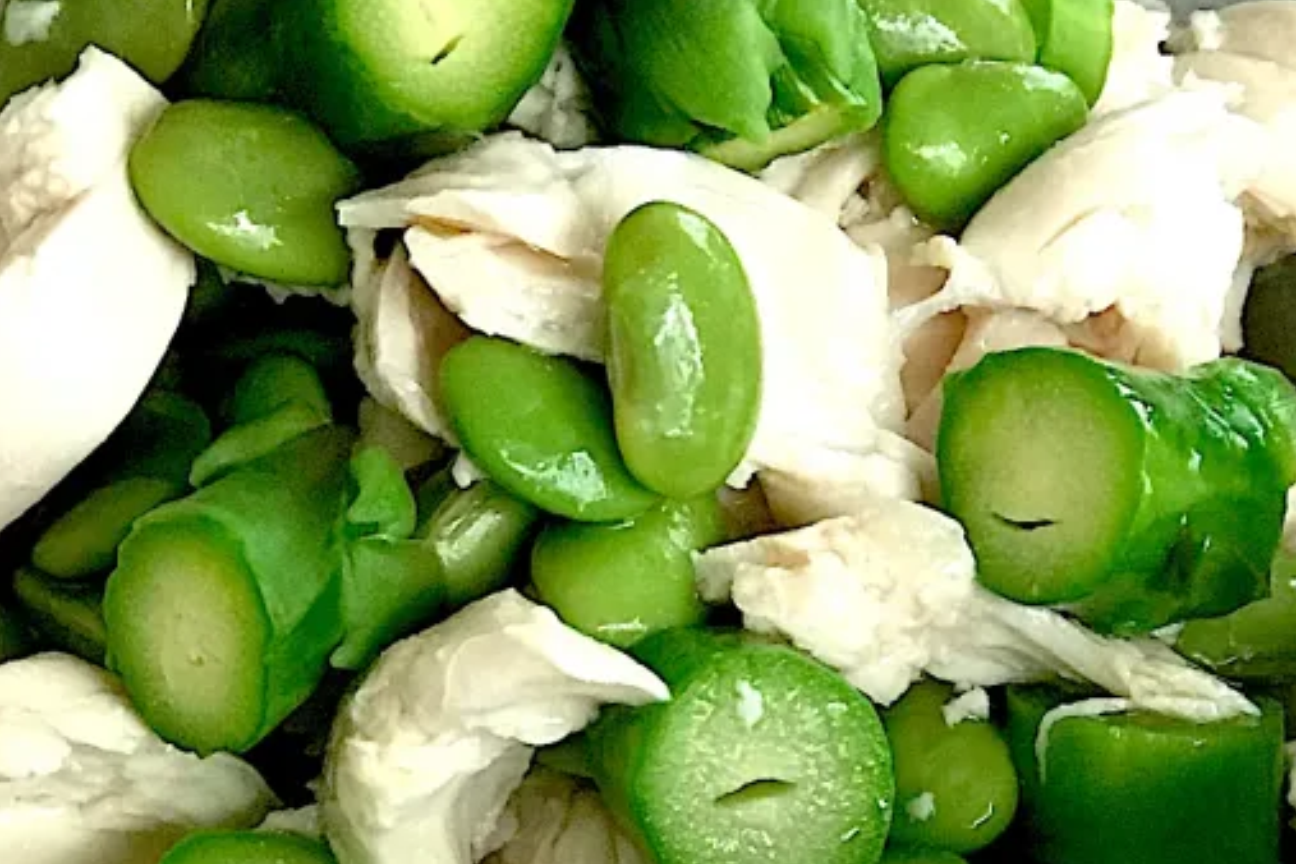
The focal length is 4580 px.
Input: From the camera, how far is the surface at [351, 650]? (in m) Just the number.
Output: 0.255
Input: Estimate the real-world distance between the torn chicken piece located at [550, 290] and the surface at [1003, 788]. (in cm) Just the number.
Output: 3.8
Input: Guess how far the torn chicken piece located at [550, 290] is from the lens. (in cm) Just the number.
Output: 26.0
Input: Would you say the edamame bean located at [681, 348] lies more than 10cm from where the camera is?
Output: Yep.
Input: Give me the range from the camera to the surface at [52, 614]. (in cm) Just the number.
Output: 26.3
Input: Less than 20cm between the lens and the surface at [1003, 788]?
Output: Nope.
